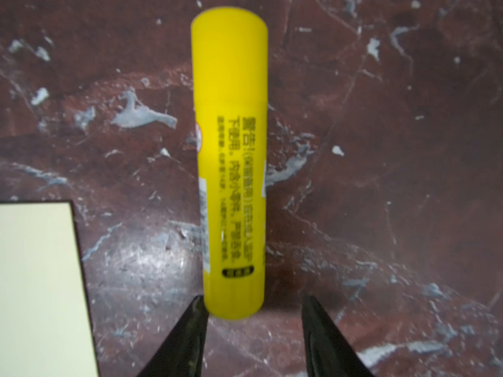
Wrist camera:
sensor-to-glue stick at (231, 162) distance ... 2.7 in.
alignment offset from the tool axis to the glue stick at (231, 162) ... Left by 0.3 in and up by 2.5 in.
